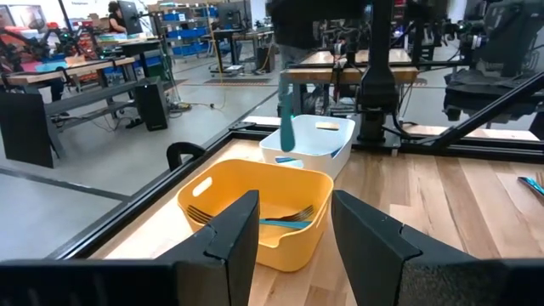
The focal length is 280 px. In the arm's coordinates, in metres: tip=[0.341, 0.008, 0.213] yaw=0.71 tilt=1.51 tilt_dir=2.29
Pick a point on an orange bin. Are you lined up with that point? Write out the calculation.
Orange bin: pixel (274, 187)
Where the gripper would land if lowered straight down: below the image
Gap right in the image: about -0.021 m
Gap up in the image: about 0.304 m
Image right, in the arm's axes = (cos(yaw), sin(yaw)) = (cos(0.71), sin(0.71)) = (0.758, 0.652)
Image up, in the arm's axes = (-sin(yaw), cos(yaw)) = (-0.652, 0.758)
Move = gap right * image right + gap up * image up = -0.021 * (0.758, 0.652) + 0.304 * (-0.652, 0.758) = (-0.214, 0.217) m
New position = tip + move = (0.341, 0.008) + (-0.214, 0.217) = (0.127, 0.225) m
Distance to move = sqrt((-0.214)^2 + 0.217^2) = 0.305 m
Lined up (within 0.02 m)? 0.305 >= 0.02, so no
